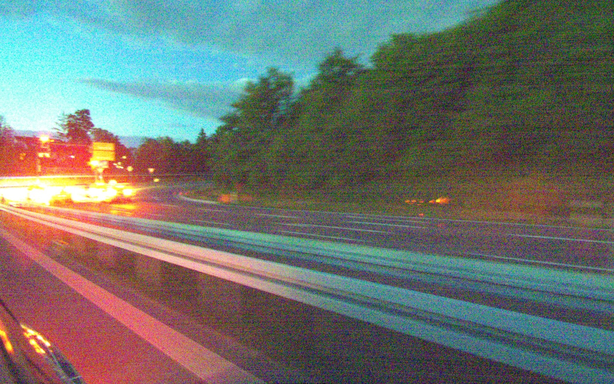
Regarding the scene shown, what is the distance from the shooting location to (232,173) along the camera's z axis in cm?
3909

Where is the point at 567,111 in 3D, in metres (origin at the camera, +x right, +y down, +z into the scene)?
(13.57, -3.95, 16.30)

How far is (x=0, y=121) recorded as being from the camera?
73.3 meters

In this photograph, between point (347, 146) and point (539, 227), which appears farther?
point (347, 146)

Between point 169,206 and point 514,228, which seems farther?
point 169,206

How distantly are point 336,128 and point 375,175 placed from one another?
517 cm

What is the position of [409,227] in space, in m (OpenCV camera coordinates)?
(3.76, 1.24, 11.19)

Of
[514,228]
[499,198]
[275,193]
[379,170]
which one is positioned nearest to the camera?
[514,228]

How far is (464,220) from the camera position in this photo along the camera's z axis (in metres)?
13.4

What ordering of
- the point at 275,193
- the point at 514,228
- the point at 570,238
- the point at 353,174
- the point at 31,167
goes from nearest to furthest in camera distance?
1. the point at 570,238
2. the point at 514,228
3. the point at 353,174
4. the point at 275,193
5. the point at 31,167

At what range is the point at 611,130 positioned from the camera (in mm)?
14988

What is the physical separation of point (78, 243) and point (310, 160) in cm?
2080

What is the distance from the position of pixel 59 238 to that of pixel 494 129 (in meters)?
20.0

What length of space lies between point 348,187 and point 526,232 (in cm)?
1541

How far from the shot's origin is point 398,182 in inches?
858

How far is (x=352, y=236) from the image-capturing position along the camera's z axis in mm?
9164

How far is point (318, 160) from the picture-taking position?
81.4ft

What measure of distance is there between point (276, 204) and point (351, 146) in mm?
7644

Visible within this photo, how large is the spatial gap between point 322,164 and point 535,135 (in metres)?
13.5

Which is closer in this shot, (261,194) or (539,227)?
(539,227)

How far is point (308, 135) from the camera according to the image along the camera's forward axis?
88.1 ft

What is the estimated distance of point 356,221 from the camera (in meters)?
13.0

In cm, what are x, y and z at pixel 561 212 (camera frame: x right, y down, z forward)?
(1164, 96, 1436)
